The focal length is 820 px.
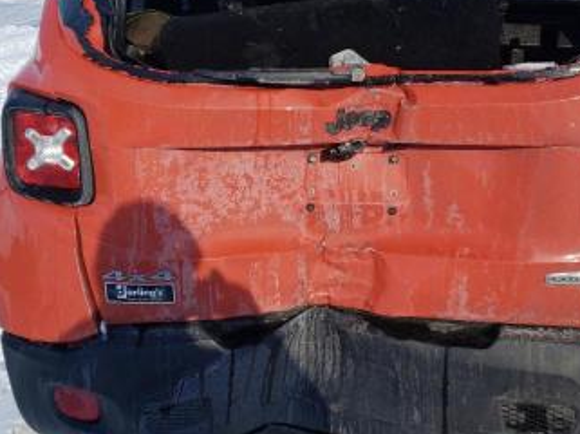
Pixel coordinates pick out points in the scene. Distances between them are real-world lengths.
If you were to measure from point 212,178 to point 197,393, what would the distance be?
1.83 feet

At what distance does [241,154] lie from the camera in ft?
6.67

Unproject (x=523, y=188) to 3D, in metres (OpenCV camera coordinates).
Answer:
(0.57, -0.07, 1.98)

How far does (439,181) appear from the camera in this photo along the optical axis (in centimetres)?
201

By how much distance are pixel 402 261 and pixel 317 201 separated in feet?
0.87

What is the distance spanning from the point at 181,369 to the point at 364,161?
2.31 feet

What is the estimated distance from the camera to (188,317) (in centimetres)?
216

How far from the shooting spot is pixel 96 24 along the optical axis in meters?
2.18

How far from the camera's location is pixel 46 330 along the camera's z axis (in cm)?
222

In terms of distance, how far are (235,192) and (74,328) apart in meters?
0.56

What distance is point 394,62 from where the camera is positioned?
2.12 meters

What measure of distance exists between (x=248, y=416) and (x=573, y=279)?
0.90 m

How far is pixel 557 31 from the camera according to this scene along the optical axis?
109 inches

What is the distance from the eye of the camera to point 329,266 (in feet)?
6.96

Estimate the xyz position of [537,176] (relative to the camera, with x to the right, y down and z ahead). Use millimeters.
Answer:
(601, -98, 1965)

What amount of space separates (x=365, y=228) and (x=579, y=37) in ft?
3.63

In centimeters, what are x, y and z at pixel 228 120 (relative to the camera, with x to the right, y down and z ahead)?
(-15, -23, 199)

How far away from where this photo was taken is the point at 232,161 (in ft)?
6.69
